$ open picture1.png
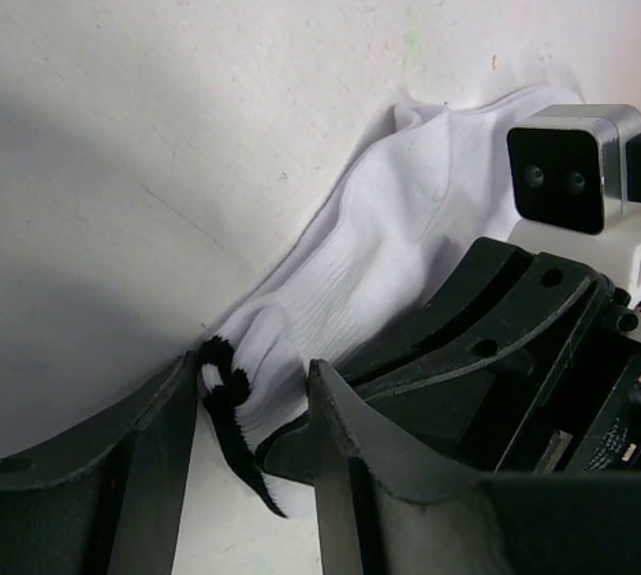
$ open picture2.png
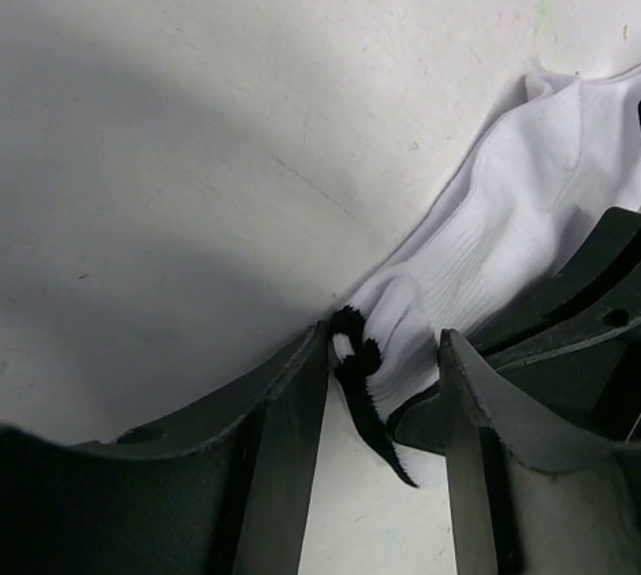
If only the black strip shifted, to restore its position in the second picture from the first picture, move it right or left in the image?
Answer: right
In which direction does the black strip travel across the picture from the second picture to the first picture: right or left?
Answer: left
